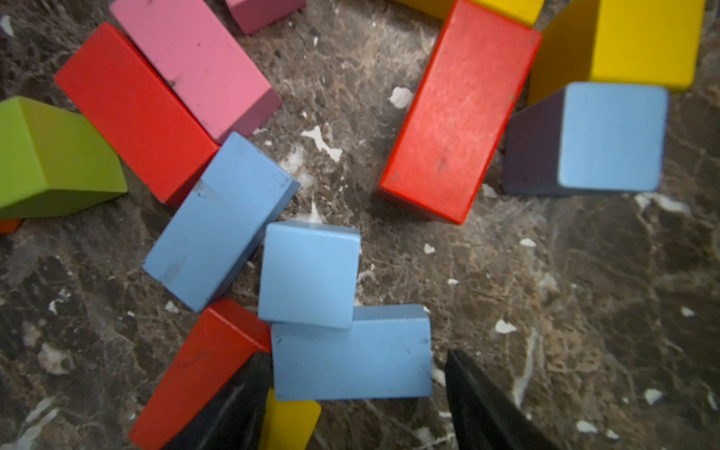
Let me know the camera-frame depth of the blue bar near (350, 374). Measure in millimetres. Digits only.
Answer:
96
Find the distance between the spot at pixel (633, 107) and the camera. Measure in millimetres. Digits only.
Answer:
75
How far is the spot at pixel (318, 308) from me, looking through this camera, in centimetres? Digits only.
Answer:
8.0
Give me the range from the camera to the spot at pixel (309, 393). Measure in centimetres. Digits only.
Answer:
9.6
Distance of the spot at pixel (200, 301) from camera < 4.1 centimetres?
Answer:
No
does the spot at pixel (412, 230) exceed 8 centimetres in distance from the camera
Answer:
Yes
